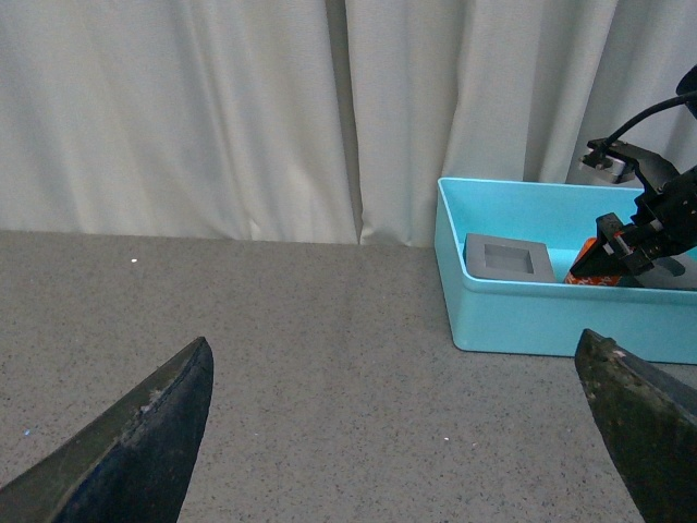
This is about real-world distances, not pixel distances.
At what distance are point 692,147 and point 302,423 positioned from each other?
0.62 m

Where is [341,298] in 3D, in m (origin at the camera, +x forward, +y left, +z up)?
(0.543, 0.008, -0.037)

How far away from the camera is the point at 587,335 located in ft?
0.31

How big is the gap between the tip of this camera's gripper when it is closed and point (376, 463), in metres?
0.29

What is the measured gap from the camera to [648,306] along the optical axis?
0.41m

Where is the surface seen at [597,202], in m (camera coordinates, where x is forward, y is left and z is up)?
(0.607, -0.351, 0.092)

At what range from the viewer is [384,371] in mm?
444

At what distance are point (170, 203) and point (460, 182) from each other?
1.342 feet

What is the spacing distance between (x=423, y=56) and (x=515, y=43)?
10.4 cm

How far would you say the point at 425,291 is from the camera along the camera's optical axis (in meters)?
0.56

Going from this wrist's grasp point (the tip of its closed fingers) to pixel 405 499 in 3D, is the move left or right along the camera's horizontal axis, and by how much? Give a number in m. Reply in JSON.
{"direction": "right", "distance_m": 0.034}

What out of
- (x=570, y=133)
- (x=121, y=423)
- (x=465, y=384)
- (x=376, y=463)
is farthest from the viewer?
(x=570, y=133)

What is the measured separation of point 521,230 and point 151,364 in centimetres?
51.6

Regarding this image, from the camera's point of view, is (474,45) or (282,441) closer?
(282,441)

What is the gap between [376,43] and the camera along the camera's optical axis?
1.582 feet

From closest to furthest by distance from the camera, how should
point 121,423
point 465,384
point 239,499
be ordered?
point 121,423 < point 239,499 < point 465,384

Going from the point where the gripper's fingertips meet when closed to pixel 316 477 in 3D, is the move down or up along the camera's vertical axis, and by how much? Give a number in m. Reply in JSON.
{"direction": "down", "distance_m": 0.150}

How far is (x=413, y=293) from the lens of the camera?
1.814 ft

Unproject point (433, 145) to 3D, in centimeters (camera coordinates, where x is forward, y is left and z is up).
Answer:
(57.6, -11.4, 16.2)

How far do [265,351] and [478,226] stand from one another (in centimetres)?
35.9

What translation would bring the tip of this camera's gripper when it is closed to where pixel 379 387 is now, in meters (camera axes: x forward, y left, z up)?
(0.323, -0.021, -0.098)

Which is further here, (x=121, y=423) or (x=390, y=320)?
(x=390, y=320)

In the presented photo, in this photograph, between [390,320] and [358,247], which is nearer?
[390,320]

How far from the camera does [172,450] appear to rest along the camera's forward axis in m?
0.08

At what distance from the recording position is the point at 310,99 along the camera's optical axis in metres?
0.53

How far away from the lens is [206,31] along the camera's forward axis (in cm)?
49.3

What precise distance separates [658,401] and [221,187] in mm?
596
